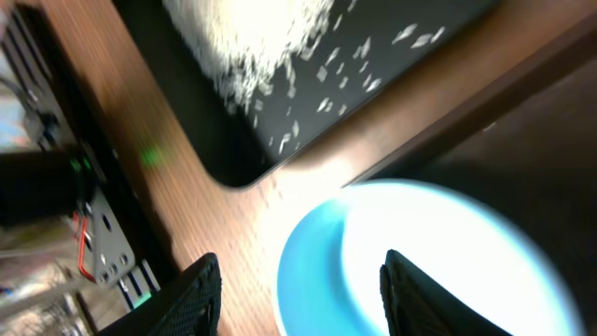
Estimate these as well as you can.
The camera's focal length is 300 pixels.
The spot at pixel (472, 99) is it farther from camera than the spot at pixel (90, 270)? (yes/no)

no

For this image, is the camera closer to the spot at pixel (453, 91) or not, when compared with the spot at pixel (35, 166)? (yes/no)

yes

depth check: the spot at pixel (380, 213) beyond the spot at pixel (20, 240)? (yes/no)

no

